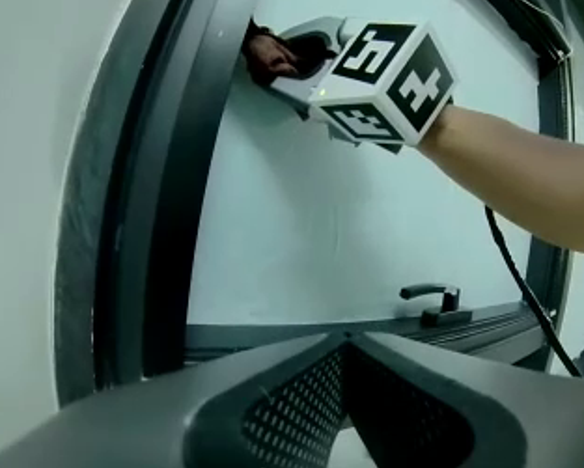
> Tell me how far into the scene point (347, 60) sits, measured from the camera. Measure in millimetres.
175 mm
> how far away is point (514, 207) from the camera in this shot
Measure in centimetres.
19.1 cm
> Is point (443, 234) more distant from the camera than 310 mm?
yep
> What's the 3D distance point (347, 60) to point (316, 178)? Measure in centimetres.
17.6 cm
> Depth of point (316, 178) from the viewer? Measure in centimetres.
34.2 cm
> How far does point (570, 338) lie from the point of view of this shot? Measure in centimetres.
85.9 cm
